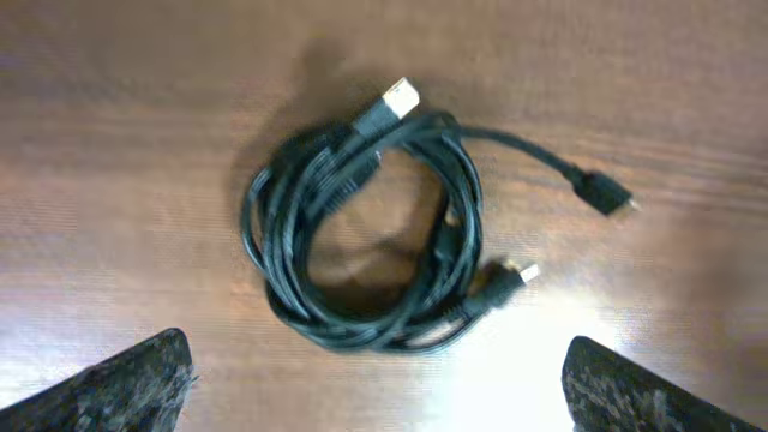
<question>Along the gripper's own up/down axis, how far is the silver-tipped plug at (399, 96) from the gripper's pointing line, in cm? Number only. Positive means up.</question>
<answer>+4.0</answer>
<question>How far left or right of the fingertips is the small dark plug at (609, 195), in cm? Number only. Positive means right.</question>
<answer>+12.6</answer>
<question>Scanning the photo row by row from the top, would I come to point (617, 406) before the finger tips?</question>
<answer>no</answer>
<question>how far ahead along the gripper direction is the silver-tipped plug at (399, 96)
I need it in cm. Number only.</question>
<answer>13.2</answer>
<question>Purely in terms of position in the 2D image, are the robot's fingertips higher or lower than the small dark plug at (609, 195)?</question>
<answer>lower</answer>
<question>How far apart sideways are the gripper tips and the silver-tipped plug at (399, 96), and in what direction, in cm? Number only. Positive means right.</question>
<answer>+0.7</answer>
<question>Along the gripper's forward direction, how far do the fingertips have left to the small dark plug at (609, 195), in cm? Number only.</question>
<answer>13.0</answer>
